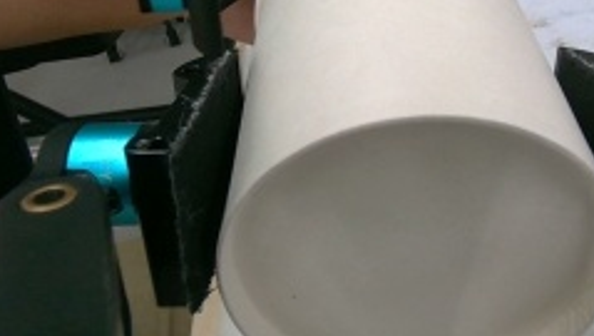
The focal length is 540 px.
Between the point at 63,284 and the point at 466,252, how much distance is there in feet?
0.166

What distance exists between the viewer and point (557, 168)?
66 mm

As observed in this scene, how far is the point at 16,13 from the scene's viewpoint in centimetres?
36.9

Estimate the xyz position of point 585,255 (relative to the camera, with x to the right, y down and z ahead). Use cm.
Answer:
(4.1, 1.2, 7.4)

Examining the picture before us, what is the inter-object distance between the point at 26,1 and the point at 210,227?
1.118 feet

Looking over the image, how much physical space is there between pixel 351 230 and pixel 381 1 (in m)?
0.036

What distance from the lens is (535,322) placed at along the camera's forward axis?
0.083 m

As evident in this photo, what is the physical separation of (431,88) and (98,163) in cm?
4.8

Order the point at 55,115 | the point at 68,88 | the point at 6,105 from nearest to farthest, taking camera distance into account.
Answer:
the point at 6,105 < the point at 55,115 < the point at 68,88

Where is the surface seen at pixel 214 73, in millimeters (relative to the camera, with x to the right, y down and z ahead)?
(-13, -16, 91)

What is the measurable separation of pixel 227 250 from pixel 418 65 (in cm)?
3.6

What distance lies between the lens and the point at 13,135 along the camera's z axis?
50.5cm

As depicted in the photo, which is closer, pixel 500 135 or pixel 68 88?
pixel 500 135

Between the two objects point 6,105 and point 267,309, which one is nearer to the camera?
point 267,309

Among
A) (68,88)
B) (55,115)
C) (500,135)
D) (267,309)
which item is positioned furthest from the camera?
(68,88)

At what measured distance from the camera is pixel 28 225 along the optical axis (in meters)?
0.067

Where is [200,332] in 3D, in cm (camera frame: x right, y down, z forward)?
(-4.2, 7.2, 25.2)

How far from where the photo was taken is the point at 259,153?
74 mm

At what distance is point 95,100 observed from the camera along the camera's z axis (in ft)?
5.535

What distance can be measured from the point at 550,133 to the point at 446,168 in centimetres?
1.4

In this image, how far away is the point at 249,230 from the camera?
76 millimetres

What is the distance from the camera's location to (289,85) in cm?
7.9
